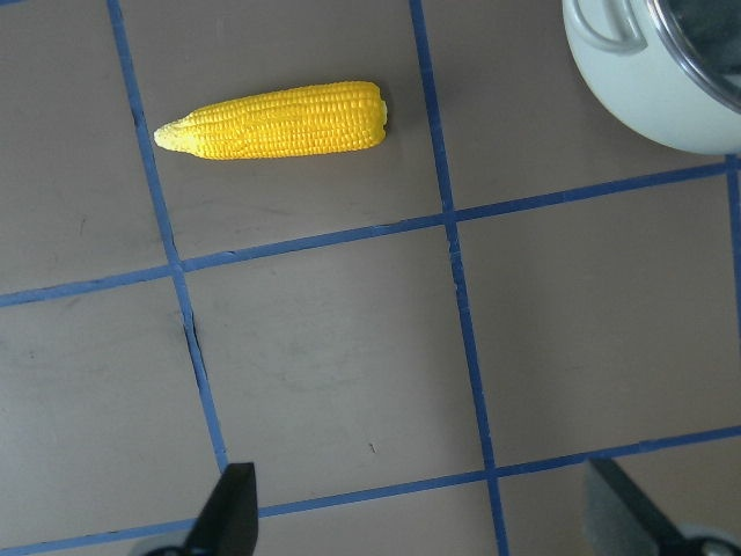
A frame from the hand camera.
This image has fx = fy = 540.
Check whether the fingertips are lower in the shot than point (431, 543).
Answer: No.
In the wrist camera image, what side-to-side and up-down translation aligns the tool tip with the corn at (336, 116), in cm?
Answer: 4.1 centimetres left, 15.4 centimetres up.
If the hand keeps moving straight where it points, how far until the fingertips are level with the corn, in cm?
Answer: About 25.8 centimetres.
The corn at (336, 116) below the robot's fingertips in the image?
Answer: No.
